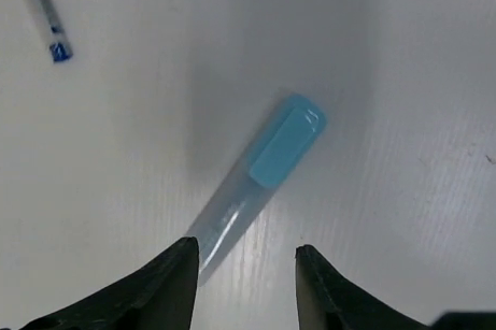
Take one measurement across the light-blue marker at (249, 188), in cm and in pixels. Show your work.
Physical size ≈ 2.5 cm
Edges: (229, 173), (267, 202)
Apparent size = √((267 − 229)² + (202 − 173)²) = 48 px
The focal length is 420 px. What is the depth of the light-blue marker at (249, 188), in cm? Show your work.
Depth = focal length × physical size / apparent size = 420 × 2.5 / 48 = 21.9 cm
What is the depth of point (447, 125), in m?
0.213
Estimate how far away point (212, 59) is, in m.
0.207
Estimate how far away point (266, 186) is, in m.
0.214
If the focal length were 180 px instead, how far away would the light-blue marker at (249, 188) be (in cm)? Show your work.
Depth = focal length × physical size / apparent size = 180 × 2.5 / 48 = 9.4 cm
